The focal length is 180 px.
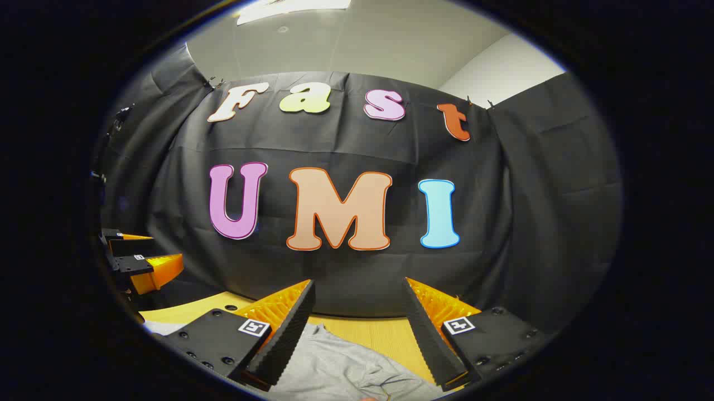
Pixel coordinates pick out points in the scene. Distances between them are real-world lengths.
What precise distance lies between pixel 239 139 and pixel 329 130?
0.390 meters

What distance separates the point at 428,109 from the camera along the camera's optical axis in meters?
0.794

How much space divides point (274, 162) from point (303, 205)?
0.226 m

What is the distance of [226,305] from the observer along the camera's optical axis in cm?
46.8

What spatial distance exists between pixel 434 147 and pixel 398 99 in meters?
0.362

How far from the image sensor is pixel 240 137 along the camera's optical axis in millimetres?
582

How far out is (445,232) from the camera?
651 mm

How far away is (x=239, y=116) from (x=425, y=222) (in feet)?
3.106

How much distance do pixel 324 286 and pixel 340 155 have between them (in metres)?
0.564

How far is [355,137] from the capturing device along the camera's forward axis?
0.690 m

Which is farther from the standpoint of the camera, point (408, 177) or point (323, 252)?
point (408, 177)

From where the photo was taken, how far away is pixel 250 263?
572 mm

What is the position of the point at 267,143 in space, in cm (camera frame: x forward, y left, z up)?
(62.4, 36.6, 28.4)

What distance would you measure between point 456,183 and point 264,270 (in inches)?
35.42

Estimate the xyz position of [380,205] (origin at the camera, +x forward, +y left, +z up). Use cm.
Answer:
(65.2, -8.4, 0.0)

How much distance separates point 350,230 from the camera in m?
0.627

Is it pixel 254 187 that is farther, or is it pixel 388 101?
pixel 388 101

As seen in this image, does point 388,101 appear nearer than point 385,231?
No

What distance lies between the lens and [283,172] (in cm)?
62.0

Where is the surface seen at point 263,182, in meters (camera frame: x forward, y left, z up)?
(0.603, 0.352, 0.096)

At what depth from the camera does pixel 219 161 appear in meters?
0.549
